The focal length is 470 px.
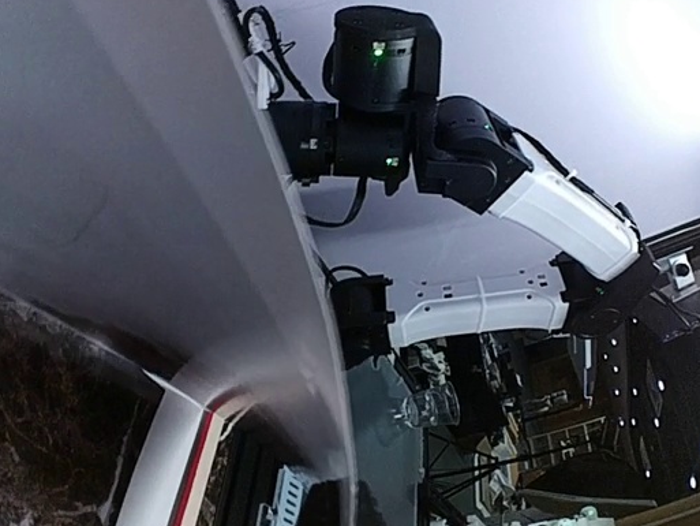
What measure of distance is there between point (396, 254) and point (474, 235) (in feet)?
0.401

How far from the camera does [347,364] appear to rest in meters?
0.510

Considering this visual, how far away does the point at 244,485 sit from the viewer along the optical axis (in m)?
0.414

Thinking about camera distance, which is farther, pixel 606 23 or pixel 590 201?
pixel 606 23

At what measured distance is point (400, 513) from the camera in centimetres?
72.9

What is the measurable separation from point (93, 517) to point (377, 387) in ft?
1.919

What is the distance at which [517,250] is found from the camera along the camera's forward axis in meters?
0.699

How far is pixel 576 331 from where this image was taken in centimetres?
45.3

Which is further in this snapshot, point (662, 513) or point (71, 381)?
point (662, 513)

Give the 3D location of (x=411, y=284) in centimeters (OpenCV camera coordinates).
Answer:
(6.6, 2.3, 50.1)

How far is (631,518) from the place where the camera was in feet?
5.954

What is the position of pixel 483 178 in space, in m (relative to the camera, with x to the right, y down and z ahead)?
(0.095, -0.059, 0.319)

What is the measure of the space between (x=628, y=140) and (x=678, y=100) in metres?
0.101

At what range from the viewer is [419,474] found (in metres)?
0.859

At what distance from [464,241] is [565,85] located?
274 mm

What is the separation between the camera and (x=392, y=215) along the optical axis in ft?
2.216

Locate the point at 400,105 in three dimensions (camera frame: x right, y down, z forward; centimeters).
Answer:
(3.5, -10.5, 30.2)

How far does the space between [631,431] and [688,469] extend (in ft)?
3.385

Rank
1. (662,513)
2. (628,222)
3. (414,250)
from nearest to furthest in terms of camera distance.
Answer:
(628,222) → (414,250) → (662,513)

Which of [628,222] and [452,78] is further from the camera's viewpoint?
[452,78]

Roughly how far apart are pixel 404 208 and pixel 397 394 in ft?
1.295

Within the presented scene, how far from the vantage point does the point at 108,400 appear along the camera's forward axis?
12.42 inches

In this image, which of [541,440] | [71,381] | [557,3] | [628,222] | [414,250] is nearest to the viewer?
[71,381]
